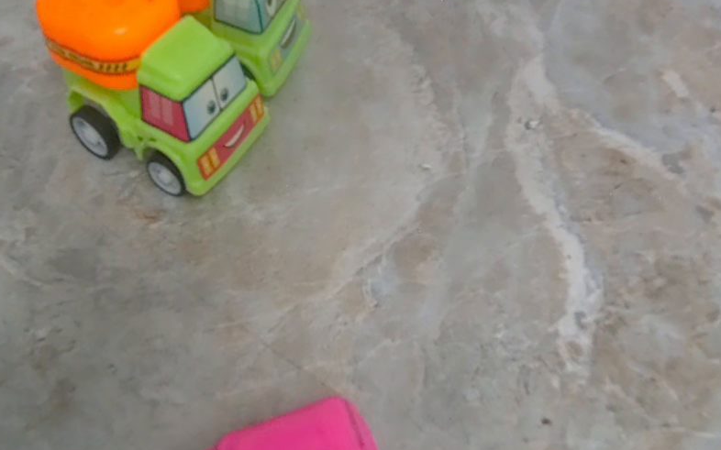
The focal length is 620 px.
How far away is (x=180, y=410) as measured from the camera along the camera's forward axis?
0.388 ft

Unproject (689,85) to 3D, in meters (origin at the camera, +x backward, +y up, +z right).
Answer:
(-0.182, 0.038, 0.094)

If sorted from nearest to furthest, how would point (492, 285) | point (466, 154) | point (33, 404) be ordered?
point (33, 404), point (492, 285), point (466, 154)

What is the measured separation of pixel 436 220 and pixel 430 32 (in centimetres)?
6.9

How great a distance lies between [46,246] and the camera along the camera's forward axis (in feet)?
0.45

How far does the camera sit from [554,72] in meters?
0.18

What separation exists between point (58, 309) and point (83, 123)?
0.04 meters

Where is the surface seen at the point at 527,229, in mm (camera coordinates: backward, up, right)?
(-149, -1, 39)

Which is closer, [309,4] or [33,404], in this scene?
[33,404]

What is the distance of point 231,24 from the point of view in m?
0.15

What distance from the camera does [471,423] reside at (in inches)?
4.76

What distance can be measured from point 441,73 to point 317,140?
1.75 inches

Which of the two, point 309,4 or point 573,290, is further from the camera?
point 309,4

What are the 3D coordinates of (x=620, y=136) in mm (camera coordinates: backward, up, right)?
(-169, 22, 69)

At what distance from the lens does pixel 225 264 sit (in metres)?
0.14

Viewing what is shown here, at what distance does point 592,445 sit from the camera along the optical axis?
0.394 ft

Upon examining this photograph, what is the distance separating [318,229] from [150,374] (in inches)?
1.88

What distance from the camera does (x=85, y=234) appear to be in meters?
0.14

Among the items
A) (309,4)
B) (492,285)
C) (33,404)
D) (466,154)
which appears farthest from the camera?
(309,4)

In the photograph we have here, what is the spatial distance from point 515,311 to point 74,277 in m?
0.10

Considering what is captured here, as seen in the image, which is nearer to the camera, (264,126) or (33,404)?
(33,404)

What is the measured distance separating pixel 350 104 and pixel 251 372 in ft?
0.25

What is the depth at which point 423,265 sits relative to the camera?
0.14m
